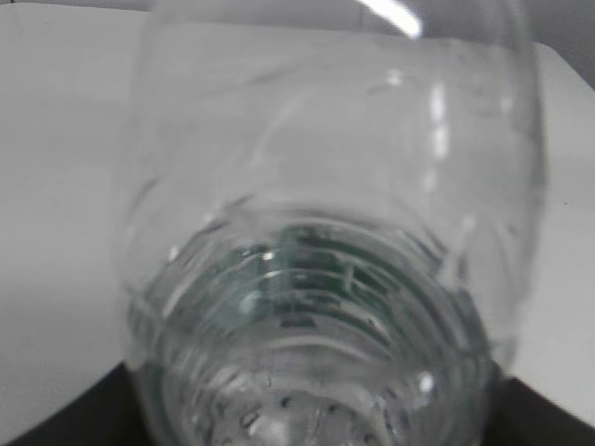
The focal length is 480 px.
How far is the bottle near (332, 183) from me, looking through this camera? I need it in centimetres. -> The camera is 28.2 centimetres from the bottle near (332, 183).
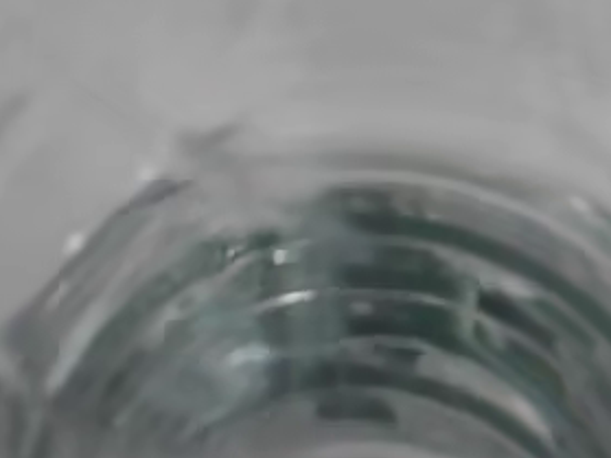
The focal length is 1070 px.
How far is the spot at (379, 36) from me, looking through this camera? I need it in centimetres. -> The camera is 30.0 centimetres from the spot at (379, 36).
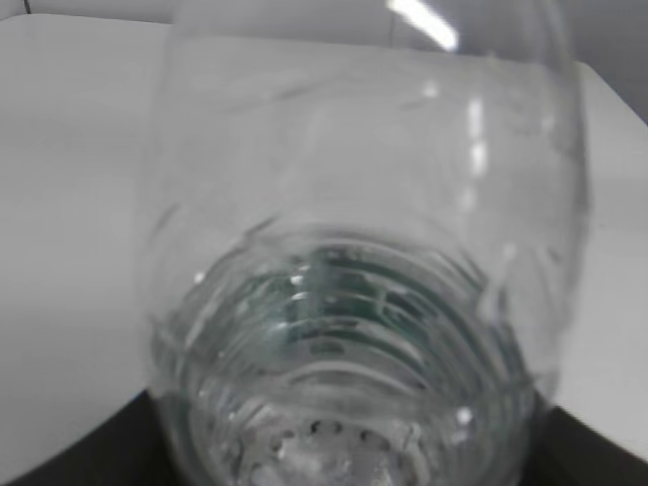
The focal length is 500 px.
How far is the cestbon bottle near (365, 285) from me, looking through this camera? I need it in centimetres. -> The camera is 20.3 centimetres from the cestbon bottle near (365, 285).
